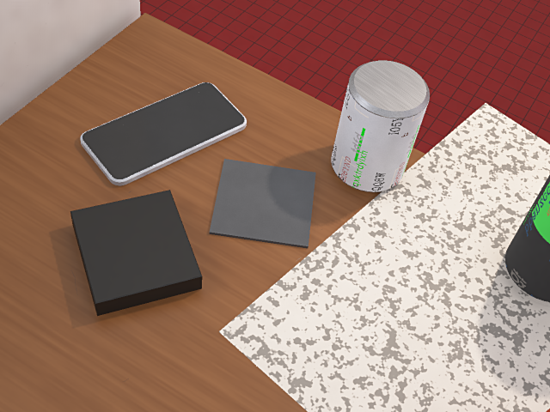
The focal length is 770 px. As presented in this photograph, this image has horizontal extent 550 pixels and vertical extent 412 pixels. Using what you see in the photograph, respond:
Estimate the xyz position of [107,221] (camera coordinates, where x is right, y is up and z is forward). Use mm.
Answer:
(-145, -13, 676)

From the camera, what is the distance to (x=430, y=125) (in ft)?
6.44

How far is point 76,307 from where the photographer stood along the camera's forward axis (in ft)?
2.11

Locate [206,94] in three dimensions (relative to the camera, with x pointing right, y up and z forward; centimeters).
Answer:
(-7.1, 11.5, 80.4)

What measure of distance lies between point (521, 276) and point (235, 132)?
0.31 m

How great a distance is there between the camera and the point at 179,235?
67.4 cm

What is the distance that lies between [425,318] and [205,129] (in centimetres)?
28.4

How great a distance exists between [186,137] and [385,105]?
0.20m

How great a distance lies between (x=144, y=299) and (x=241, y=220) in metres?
0.12

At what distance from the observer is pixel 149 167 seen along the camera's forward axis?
73.5cm

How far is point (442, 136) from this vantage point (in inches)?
76.57

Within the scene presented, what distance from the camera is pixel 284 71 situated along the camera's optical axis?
6.678 feet

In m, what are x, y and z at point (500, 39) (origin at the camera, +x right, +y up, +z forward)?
(0.651, 0.480, 2.215)

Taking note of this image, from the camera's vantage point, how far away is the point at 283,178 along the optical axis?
29.49 inches

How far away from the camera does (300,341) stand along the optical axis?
64.4 centimetres

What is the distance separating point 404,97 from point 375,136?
43 mm

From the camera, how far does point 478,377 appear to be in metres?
0.64

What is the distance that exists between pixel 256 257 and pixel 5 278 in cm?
21.2
